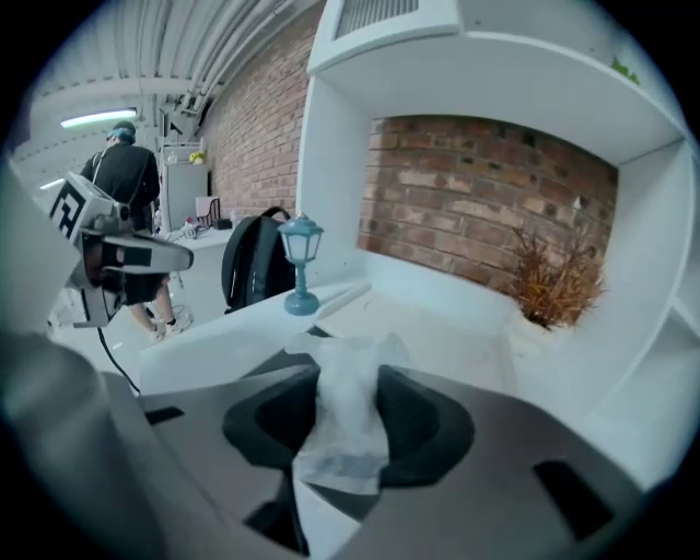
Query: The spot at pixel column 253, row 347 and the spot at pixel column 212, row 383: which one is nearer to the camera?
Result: the spot at pixel column 212, row 383
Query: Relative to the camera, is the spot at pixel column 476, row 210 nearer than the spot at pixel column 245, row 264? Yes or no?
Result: yes
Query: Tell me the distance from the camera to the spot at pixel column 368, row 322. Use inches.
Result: 8.2 in
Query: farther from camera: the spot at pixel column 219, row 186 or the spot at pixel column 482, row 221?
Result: the spot at pixel column 219, row 186
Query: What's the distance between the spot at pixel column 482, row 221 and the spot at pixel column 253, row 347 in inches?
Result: 23.5 in
